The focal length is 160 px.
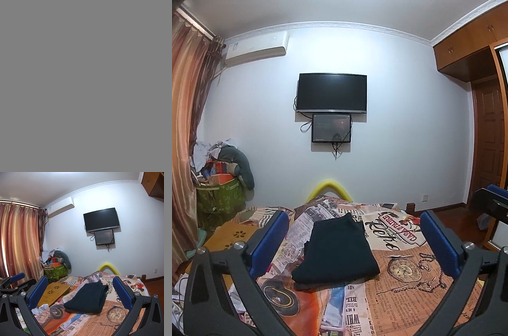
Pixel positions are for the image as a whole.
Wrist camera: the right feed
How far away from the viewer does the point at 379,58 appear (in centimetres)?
154.9

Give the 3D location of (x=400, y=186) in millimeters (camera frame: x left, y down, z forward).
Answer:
(-729, 219, 1818)

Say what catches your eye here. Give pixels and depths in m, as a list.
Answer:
- dark pants [337,252]: 0.456 m
- TV [332,93]: 1.511 m

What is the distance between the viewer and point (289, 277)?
0.454 metres

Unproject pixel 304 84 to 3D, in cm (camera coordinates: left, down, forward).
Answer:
(38.7, -86.4, 147.3)

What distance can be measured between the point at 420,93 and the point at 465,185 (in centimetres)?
161.0

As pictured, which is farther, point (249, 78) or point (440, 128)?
point (440, 128)

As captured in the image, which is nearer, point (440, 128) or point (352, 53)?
point (352, 53)

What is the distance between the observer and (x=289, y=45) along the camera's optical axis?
142.8 cm

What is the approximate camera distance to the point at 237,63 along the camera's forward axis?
139.7 cm

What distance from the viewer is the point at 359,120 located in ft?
5.420

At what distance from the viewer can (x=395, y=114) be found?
167.5 cm

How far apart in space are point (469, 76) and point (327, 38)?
206.3cm

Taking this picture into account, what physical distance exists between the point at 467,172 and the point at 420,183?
974 mm

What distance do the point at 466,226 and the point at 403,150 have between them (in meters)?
1.314

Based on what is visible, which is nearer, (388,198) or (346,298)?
(346,298)

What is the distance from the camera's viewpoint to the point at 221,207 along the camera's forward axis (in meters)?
1.189

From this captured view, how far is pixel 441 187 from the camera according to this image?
1.896 m
